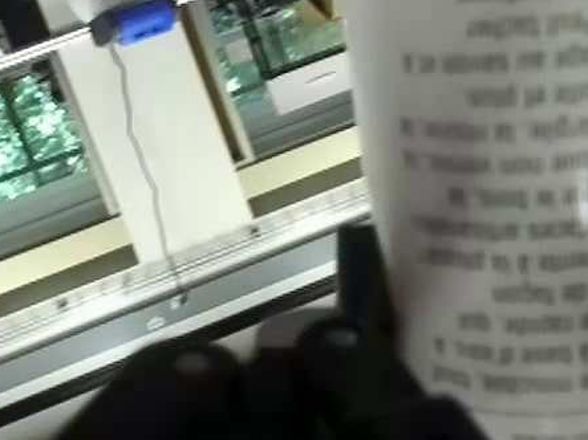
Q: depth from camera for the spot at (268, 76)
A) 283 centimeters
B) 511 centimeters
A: B
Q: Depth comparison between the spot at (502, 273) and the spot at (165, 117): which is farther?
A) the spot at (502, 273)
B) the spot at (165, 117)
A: B
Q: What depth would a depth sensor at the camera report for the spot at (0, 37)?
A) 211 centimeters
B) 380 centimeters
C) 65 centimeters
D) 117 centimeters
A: B
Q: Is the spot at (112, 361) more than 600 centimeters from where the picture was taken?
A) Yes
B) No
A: B
